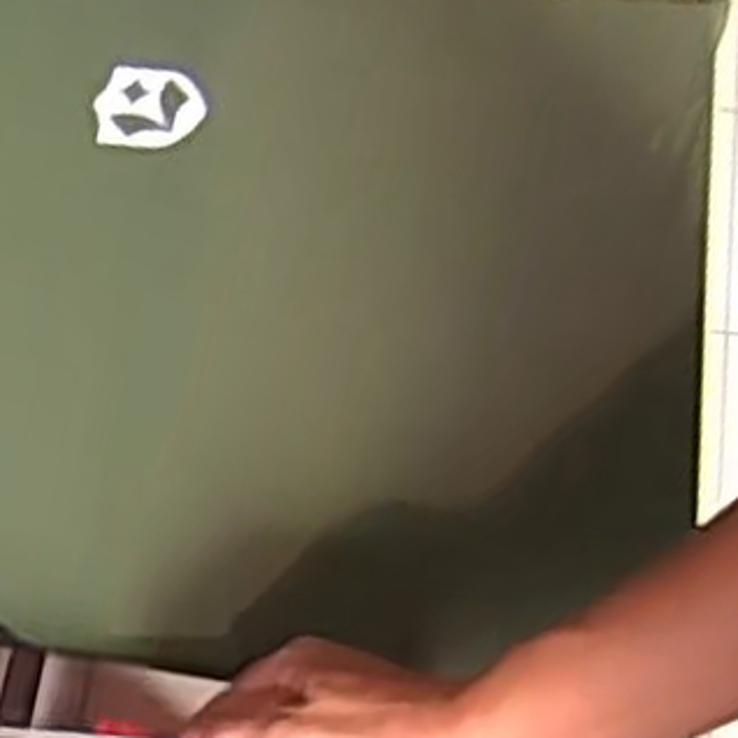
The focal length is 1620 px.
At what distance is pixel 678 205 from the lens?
33.15 inches

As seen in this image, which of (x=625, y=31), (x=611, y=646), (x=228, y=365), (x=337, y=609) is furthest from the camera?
(x=625, y=31)

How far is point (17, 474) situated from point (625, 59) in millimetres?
387

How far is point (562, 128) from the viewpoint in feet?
2.814

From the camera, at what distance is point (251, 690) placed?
63.8 cm

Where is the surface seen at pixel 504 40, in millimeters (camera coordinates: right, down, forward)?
(73, -175, 883)

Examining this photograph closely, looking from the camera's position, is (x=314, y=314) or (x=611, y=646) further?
(x=314, y=314)

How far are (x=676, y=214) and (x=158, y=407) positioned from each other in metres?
0.281

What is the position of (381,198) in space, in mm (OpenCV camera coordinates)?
(7, -87, 845)

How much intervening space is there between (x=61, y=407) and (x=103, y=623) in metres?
0.116

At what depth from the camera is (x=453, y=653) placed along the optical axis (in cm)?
71.5

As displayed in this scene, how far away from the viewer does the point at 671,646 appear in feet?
1.828

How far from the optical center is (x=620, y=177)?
84.9 centimetres

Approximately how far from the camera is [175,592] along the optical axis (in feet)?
2.444

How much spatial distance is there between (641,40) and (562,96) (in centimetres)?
6.0

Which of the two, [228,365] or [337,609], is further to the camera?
[228,365]

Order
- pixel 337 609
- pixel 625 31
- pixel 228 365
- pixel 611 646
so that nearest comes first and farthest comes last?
pixel 611 646
pixel 337 609
pixel 228 365
pixel 625 31

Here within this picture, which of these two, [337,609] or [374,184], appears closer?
[337,609]

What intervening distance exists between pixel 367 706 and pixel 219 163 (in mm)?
361

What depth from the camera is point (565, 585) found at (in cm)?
72.2

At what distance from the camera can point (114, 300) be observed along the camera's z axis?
32.31 inches

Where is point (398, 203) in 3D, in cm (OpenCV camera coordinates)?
(1.5, -8.5, 84.2)

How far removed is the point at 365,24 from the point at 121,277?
0.197 meters
